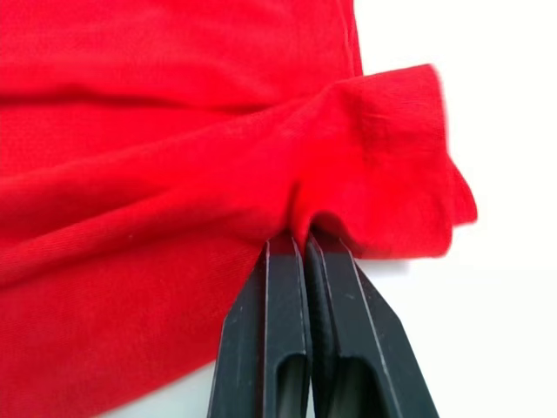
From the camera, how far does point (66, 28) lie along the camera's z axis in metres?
0.106

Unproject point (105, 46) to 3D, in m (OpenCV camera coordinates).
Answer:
(-0.054, -0.050, 0.104)

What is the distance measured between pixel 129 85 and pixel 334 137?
0.206ft

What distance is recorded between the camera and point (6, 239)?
0.087 meters

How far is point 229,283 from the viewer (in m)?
0.091

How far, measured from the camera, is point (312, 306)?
70 mm

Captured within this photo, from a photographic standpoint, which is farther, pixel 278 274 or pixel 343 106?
pixel 343 106

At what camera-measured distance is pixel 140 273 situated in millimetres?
91

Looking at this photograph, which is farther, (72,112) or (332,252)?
(72,112)

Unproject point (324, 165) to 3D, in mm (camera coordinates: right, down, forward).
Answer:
(13, -12, 97)

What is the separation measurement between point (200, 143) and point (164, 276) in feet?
0.123

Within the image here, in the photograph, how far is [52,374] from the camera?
0.086m

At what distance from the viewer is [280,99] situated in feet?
0.341

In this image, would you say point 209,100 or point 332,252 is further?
point 209,100

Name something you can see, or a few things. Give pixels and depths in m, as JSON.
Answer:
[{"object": "t-shirt", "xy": [157, 131], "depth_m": 0.099}]

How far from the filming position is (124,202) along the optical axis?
0.089 meters

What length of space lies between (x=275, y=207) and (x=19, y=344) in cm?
7.4

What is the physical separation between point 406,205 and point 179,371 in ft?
0.248
